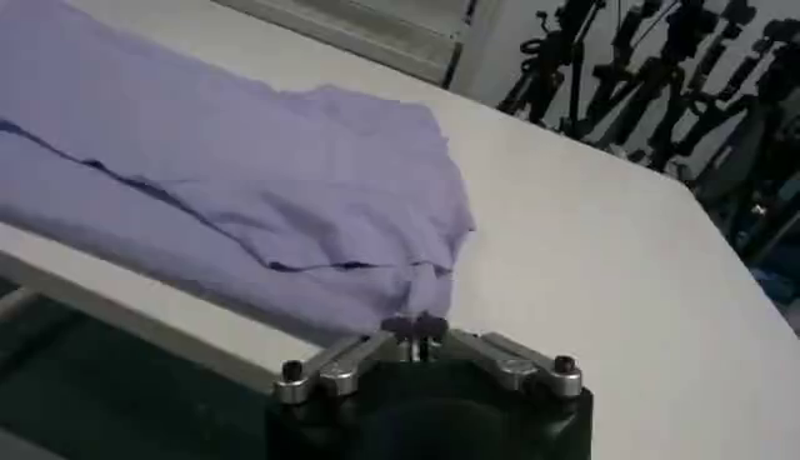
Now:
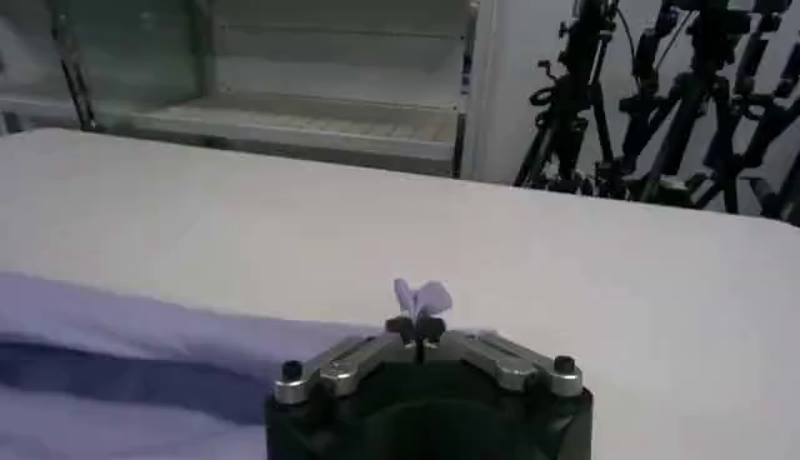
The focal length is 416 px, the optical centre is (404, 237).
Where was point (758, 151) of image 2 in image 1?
[691, 143]
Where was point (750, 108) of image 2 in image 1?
[696, 103]
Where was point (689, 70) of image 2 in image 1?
[658, 55]
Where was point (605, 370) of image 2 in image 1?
[530, 226]
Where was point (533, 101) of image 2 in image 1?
[522, 49]
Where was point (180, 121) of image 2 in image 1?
out of view
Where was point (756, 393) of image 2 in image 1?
[615, 257]
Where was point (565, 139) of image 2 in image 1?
[540, 90]
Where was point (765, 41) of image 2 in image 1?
[724, 47]
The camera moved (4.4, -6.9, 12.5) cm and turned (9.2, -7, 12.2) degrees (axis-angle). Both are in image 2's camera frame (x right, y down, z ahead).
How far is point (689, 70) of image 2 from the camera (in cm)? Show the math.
Match in image 1: (658, 55)
Lens distortion: small
With the camera's turn undone = (658, 55) rotated by (-9.2, 7, -12.2) degrees = (673, 65)
Parallax in x = 673 − 689 = -16 px
Pixels from centre = 673 − 404 = 269 px
Depth = (focal length × move right − pixels from centre × move ahead) / parallax = (416 × 4.4 − 269 × 12.5) / (-16) = (1830.4 − 3362.5) / (-16) = -1532.1 / (-16) = 95.8 cm
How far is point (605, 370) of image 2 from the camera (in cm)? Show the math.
Match in image 1: (530, 226)
Lens distortion: small
With the camera's turn undone = (530, 226) rotated by (-9.2, 7, -12.2) degrees = (590, 260)
Parallax in y = 260 − 370 = -110 px
Pixels from centre = 260 − 237 = 23 px
Depth = (focal length × move down − pixels from centre × move ahead) / parallax = (416 × (-6.9) − 23 × 12.5) / (-110) = (-2870.4 − 287.5) / (-110) = -3157.9 / (-110) = 28.7 cm
